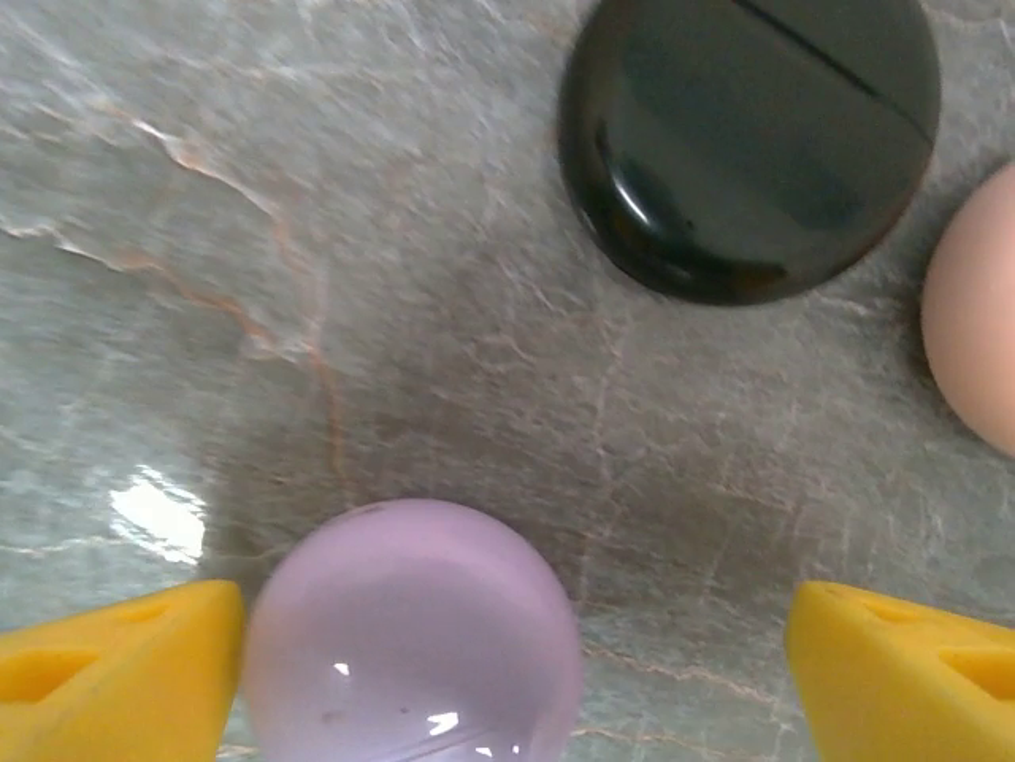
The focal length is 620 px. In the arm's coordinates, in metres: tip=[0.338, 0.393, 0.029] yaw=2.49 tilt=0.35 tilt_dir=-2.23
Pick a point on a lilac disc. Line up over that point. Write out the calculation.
Lilac disc: pixel (414, 637)
Spot straight below the gripper: (516, 609)
Error right in the picture ≈ -0.013 m
Error up in the picture ≈ 0.001 m
Picture right, in the arm's axes = (cos(yaw), sin(yaw)) = (cos(2.49), sin(2.49)) = (-0.795, 0.606)
Picture up, in the arm's axes = (-sin(yaw), cos(yaw)) = (-0.606, -0.795)
Move = error right · picture right + error up · picture up = -0.013 · (-0.795, 0.606) + 0.001 · (-0.606, -0.795) = (0.010, -0.009) m
Target = tip + move = (0.338, 0.393) + (0.010, -0.009) = (0.348, 0.384) m
Distance to move = √(0.010² + (-0.009)²) = 0.013 m
Already lined up (within 0.02 m)? 0.013 < 0.02, so yes
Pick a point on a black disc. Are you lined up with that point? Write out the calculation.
Black disc: pixel (746, 143)
Spot straight below the gripper: (516, 609)
Error right in the picture ≈ 0.028 m
Error up in the picture ≈ 0.065 m
Picture right, in the arm's axes = (cos(yaw), sin(yaw)) = (cos(2.49), sin(2.49)) = (-0.795, 0.606)
Picture up, in the arm's axes = (-sin(yaw), cos(yaw)) = (-0.606, -0.795)
Move = error right · picture right + error up · picture up = 0.028 · (-0.795, 0.606) + 0.065 · (-0.606, -0.795) = (-0.062, -0.035) m
Target = tip + move = (0.338, 0.393) + (-0.062, -0.035) = (0.276, 0.358) m
Distance to move = √((-0.062)² + (-0.035)²) = 0.071 m
Lined up (within 0.02 m)? 0.071 ≥ 0.02, so no
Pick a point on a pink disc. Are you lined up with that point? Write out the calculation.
Pink disc: pixel (976, 334)
Spot straight below the gripper: (516, 609)
Error right in the picture ≈ 0.063 m
Error up in the picture ≈ 0.042 m
Picture right, in the arm's axes = (cos(yaw), sin(yaw)) = (cos(2.49), sin(2.49)) = (-0.795, 0.606)
Picture up, in the arm's axes = (-sin(yaw), cos(yaw)) = (-0.606, -0.795)
Move = error right · picture right + error up · picture up = 0.063 · (-0.795, 0.606) + 0.042 · (-0.606, -0.795) = (-0.076, 0.005) m
Target = tip + move = (0.338, 0.393) + (-0.076, 0.005) = (0.262, 0.398) m
Distance to move = √((-0.076)² + 0.005²) = 0.076 m
Lined up (within 0.02 m)? 0.076 ≥ 0.02, so no
